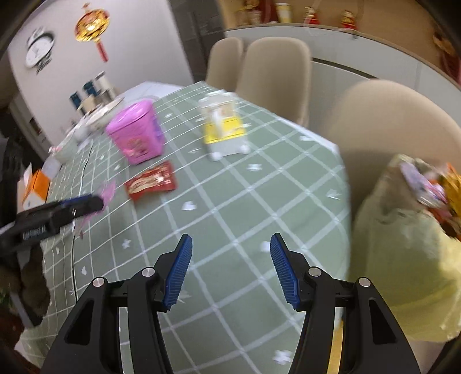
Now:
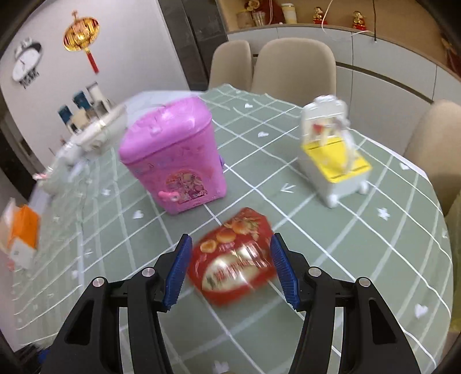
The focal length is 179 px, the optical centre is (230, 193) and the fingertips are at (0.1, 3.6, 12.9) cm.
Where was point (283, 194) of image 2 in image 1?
[189, 154]
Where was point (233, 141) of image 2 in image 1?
[180, 124]
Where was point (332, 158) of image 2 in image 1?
[218, 130]
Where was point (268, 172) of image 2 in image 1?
[188, 142]
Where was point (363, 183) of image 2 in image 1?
[244, 146]
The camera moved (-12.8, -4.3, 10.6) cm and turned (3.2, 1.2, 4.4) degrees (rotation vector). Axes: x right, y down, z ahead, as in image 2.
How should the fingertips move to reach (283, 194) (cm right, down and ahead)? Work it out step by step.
In image 1: (189, 154)
Lens distortion: small
Corrected for the turn = (189, 154) rotated by (-3.2, -1.2, -4.4) degrees = (183, 168)
Parallax in x = 183 - 283 = -100 px
Pixels from centre = 183 - 230 = -47 px
Depth = (focal length * move right - pixels from centre * move ahead) / parallax = (179 * (-12.8) - (-47) * 10.6) / (-100) = (-2291.2 - (-498.2)) / (-100) = -1793 / (-100) = 17.9 cm
Right of the camera: about 5.5 cm
Down from the camera: about 0.1 cm
From the fingertips = (right, down, depth) - fingertips = (5.5, 0.1, 17.9) - (0.1, 3.6, 12.9) = (5.4, -3.5, 5.0) cm
Would the fingertips close on that exact spot? no
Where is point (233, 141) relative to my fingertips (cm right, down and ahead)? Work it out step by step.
In image 1: (180, 124)
Lens distortion: too large to triangulate
Depth by eye: about 24.7 cm
Right of the camera: about 0.4 cm
Down from the camera: about -7.4 cm
From the fingertips = (right, down, depth) - fingertips = (0.4, -7.4, 24.7) - (0.1, 3.6, 12.9) = (0.3, -11.0, 11.8) cm
Would the fingertips close on that exact spot? no
